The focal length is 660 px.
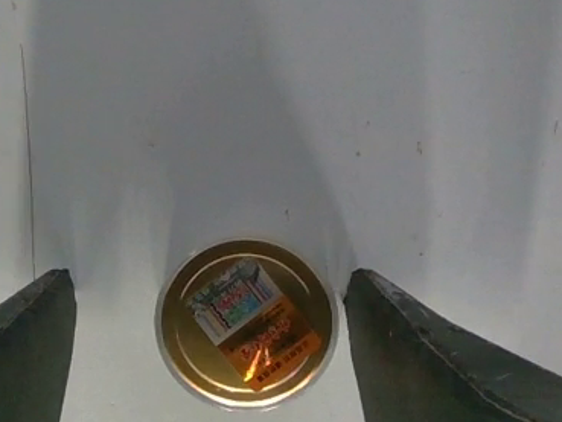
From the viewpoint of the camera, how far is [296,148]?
15.1cm

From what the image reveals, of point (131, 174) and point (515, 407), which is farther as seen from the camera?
point (131, 174)

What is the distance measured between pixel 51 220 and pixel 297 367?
66 millimetres

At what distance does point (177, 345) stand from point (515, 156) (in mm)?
87

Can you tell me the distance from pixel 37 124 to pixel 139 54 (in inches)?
1.13

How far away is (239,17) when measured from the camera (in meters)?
0.148

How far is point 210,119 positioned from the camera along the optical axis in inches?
5.88

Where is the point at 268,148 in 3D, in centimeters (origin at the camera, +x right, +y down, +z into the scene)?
(-0.3, -1.4, 15.1)

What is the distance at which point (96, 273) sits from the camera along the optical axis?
150 mm

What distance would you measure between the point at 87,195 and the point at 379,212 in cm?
6.8

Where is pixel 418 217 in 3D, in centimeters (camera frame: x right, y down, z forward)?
(3.1, 0.1, 15.4)

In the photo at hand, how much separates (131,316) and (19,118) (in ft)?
0.174

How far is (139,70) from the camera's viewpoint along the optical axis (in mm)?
147

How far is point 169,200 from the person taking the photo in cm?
15.0

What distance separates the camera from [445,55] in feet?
0.498

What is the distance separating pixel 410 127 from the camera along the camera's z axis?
15.2 cm

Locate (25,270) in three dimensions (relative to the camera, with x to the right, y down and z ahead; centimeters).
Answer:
(-6.1, 1.4, 14.9)

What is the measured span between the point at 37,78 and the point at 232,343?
0.245 ft

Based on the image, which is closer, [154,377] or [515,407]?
[515,407]

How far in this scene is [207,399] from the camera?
141 millimetres
